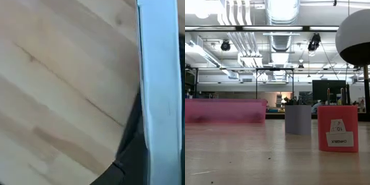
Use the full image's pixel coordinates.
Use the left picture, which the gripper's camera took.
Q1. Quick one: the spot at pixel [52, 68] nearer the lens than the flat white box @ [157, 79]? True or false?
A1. false

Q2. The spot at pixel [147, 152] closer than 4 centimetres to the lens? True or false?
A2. false

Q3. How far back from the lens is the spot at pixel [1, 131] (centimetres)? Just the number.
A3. 35.5

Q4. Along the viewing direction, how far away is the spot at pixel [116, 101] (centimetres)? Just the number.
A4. 31.1

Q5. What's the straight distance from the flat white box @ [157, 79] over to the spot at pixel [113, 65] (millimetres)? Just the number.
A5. 220

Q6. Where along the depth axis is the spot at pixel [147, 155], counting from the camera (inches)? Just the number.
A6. 3.2

